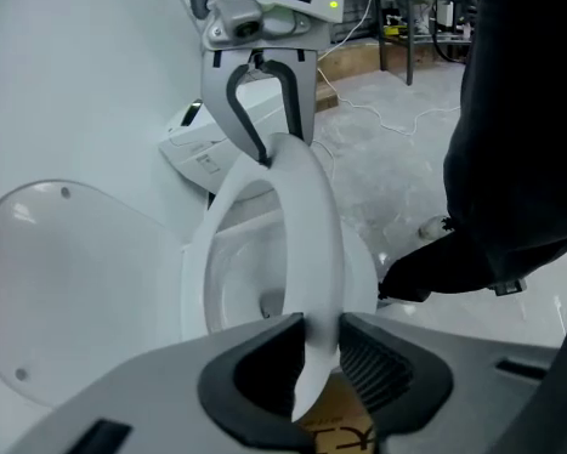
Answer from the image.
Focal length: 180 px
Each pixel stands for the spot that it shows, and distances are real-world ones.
The distance from pixel (243,124) to pixel (186,206) is 33in.
The front-to-back separation from pixel (186,206) back to pixel (385,63) is 11in.
Between pixel (379,221) and pixel (243,124), the one more in the foreground is pixel (243,124).
